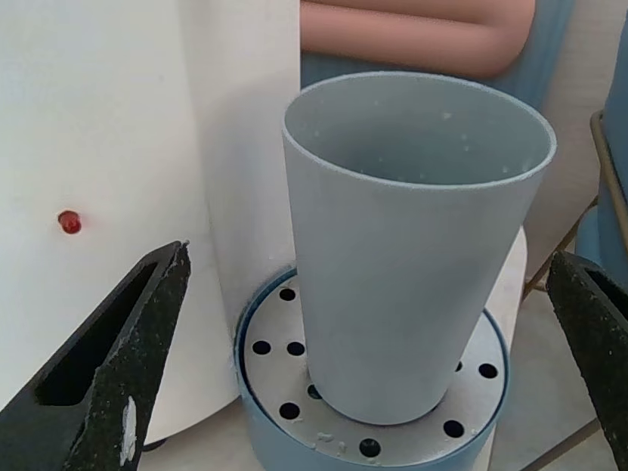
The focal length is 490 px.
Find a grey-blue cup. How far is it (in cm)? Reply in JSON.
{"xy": [419, 150], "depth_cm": 17.7}
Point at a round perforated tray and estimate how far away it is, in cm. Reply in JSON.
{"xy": [412, 443], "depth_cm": 18.5}
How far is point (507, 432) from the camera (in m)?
1.031
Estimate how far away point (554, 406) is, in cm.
107.8
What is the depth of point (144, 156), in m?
0.140
